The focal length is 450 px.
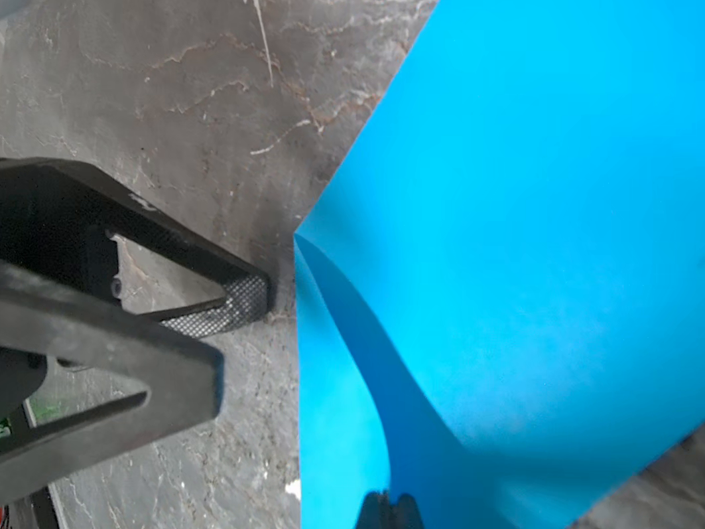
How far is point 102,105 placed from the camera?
265mm

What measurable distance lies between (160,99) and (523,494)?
0.210 meters

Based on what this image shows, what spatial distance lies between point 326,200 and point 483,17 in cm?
6.3

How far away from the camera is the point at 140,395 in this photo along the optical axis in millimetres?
105

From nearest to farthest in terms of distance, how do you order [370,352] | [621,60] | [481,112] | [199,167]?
[621,60], [481,112], [370,352], [199,167]

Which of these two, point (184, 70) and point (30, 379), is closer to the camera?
point (30, 379)

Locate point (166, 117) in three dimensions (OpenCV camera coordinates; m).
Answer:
(-0.084, -0.063, 0.212)

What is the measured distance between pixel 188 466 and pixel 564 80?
193mm

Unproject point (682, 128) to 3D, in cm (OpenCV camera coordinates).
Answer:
(5.8, -2.2, 7.2)

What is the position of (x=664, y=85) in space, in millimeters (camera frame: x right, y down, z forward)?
(56, -30, 74)

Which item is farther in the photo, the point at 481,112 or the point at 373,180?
the point at 373,180

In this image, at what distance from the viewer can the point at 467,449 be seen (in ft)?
0.329

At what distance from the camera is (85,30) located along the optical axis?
0.285m

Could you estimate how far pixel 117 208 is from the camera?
149 millimetres

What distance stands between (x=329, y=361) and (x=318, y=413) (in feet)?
0.052

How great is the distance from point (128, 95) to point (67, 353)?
0.182 metres

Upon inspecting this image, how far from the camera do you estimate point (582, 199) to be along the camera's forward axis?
3.31 inches

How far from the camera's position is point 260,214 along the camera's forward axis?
162 mm

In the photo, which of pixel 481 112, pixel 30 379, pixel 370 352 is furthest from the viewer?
pixel 30 379

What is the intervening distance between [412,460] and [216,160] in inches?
5.09

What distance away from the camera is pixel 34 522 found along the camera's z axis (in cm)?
31.1

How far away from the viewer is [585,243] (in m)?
0.083
